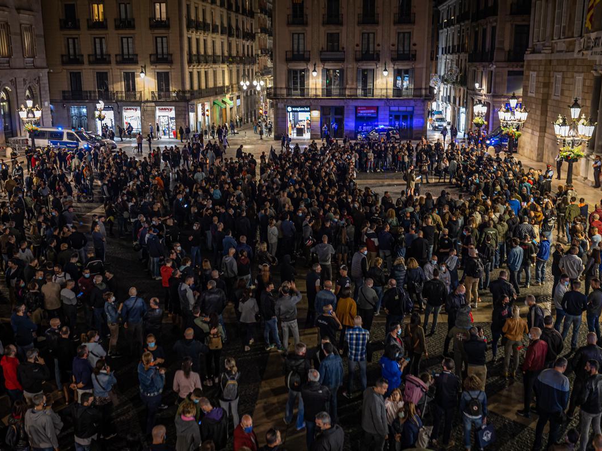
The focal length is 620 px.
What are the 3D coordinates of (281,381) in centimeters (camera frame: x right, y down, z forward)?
(-37, 294, 1168)

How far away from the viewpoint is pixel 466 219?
18.3 meters

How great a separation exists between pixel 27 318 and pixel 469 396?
7822mm

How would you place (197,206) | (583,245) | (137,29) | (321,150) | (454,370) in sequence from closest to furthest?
1. (454,370)
2. (583,245)
3. (197,206)
4. (321,150)
5. (137,29)

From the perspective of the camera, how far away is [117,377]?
11817 mm

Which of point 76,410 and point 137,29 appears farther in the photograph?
point 137,29

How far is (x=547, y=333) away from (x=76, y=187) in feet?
75.3

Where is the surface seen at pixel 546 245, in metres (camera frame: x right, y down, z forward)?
(6.21, 0.51, 15.72)

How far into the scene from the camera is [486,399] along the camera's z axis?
32.1 feet

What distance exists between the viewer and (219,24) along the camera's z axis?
62.3m

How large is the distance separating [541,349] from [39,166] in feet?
78.0

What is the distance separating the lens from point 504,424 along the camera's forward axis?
1013 cm

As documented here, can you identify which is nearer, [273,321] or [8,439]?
[8,439]

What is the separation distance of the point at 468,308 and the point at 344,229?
6589mm

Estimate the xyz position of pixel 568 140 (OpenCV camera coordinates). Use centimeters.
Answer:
(1110, -354, 2582)

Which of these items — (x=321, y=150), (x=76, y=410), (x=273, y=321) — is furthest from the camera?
(x=321, y=150)

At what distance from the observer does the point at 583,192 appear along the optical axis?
28275 mm

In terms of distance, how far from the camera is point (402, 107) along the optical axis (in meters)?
50.4

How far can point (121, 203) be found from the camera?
2101cm

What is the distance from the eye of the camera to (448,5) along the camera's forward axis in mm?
70866

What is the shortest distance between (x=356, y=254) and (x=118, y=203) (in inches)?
405

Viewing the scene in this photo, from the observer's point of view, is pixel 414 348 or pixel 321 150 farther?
pixel 321 150

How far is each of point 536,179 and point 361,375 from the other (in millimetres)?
15859
